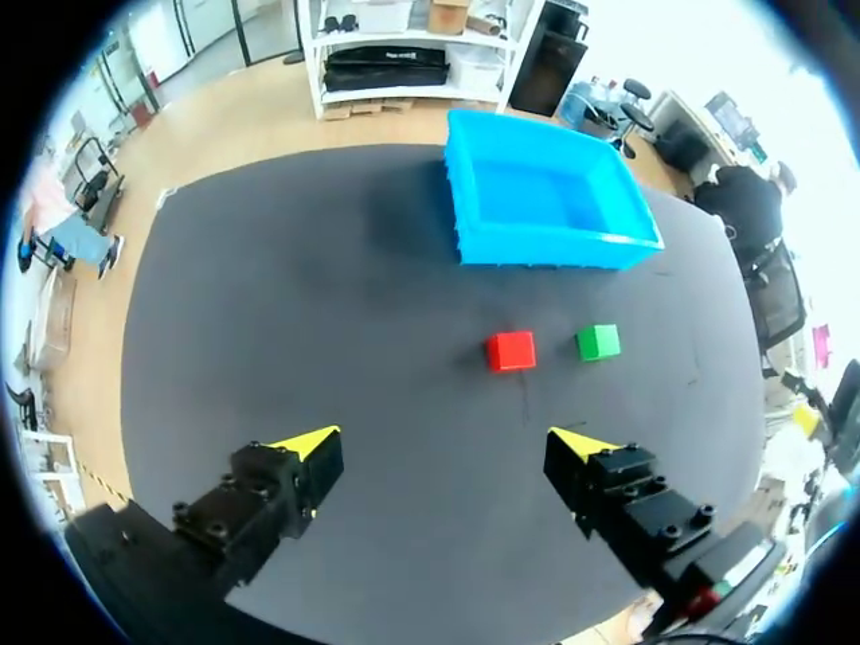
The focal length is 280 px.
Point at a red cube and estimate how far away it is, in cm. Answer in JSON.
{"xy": [512, 348], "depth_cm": 22.2}
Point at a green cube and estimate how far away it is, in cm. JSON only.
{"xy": [598, 341], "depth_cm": 23.4}
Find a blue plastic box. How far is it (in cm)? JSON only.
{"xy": [547, 194], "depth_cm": 30.5}
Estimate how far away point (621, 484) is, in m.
0.05
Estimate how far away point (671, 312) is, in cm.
29.6
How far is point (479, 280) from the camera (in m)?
0.27
